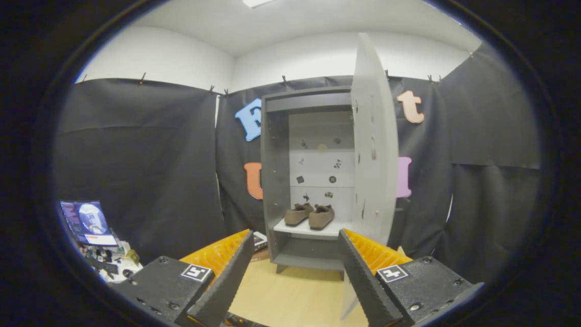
What distance is the spot at pixel (191, 206) from the camera at, in millimetres?
1035 mm

Guess how far the spot at pixel (329, 222) is from the lens. Measure in millimetres.
727 mm

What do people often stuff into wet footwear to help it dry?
Crumpled newspaper

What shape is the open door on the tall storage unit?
It's a tall, narrow rectangle.

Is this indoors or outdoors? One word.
Indoors

the depth at the spot at pixel (190, 141), in millimetres?
1079 mm

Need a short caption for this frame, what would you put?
Gripper facing an open cabinet with shoes

Which of these is closer to the viewer: the cabinet at (275, 176) or the spot at pixel (161, 165)?
the cabinet at (275, 176)

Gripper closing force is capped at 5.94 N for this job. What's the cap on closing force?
5.94 N

